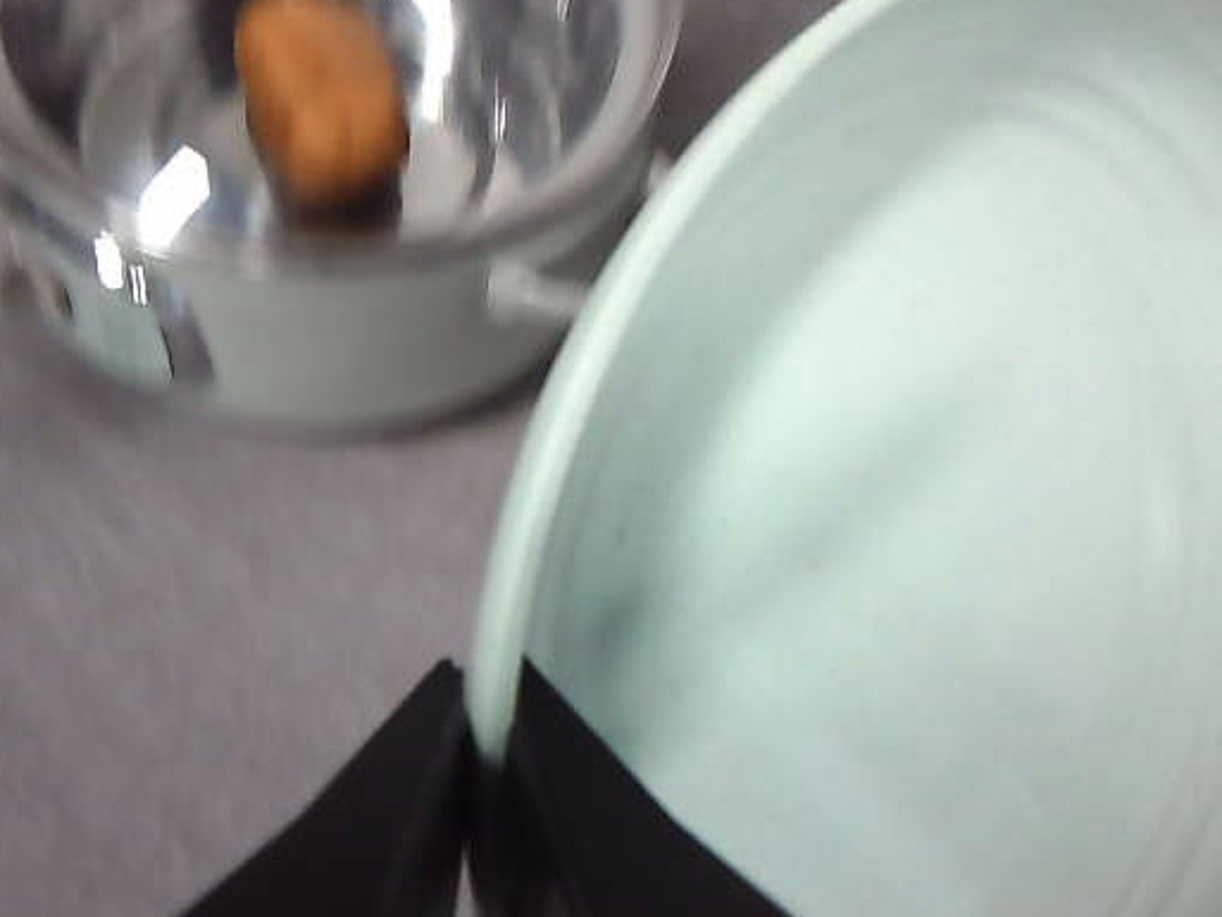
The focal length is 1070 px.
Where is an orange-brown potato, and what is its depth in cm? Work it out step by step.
Location: (313, 58)
Edges: (249, 110), (399, 79)
Span in pixels = √((399 - 249)² + (110 - 79)²) = 153 px
Actual span ≈ 5.6 cm
Distance from the camera = focal length · actual span / span in pixels = 1070 · 5.6 / 153 = 39.2 cm
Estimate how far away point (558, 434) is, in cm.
10.0
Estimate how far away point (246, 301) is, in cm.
31.5
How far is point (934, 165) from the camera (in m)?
0.151
